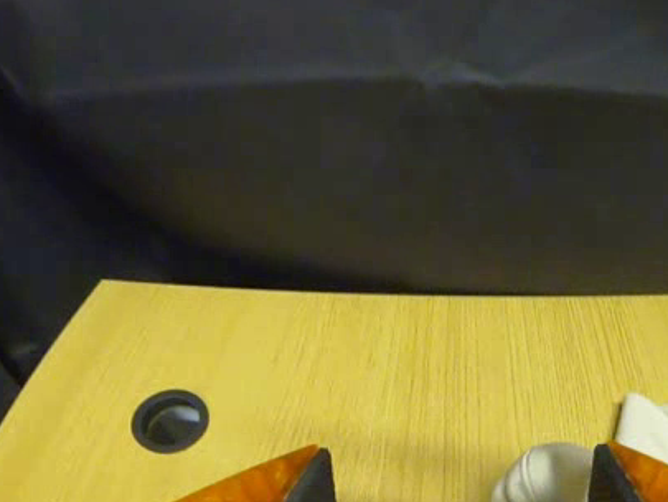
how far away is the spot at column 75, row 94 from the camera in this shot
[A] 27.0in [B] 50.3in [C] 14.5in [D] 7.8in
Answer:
C
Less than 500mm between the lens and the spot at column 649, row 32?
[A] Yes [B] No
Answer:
A
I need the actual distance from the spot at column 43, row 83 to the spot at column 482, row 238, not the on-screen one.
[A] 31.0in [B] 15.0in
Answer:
B
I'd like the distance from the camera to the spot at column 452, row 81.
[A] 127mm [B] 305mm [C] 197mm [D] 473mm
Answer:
B
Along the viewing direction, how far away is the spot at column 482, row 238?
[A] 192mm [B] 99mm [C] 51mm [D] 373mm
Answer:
D
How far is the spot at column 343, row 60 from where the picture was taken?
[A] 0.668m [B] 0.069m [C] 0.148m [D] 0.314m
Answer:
D
